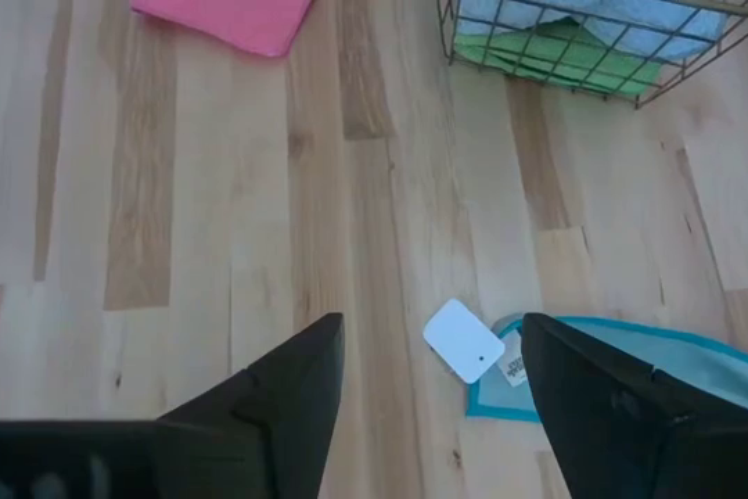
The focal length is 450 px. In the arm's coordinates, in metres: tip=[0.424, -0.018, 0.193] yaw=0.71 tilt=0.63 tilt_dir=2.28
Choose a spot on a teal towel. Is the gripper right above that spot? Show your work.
Teal towel: at (702, 365)
Spot straight below the gripper: (405, 360)
Gap right in the picture ≈ 0.196 m
Gap up in the picture ≈ -0.004 m
Picture right, in the arm's axes = (cos(yaw), sin(yaw)) = (cos(0.71), sin(0.71)) = (0.758, 0.652)
Picture up, in the arm's axes = (-sin(yaw), cos(yaw)) = (-0.652, 0.758)
Move = gap right * picture right + gap up * picture up = 0.196 * (0.758, 0.652) + (-0.004) * (-0.652, 0.758) = (0.151, 0.125) m
Goal = tip + move = (0.424, -0.018) + (0.151, 0.125) = (0.575, 0.107) m
Length of the move = sqrt(0.151^2 + 0.125^2) = 0.196 m
Lined up (within 0.02 m)? 0.196 >= 0.02, so no
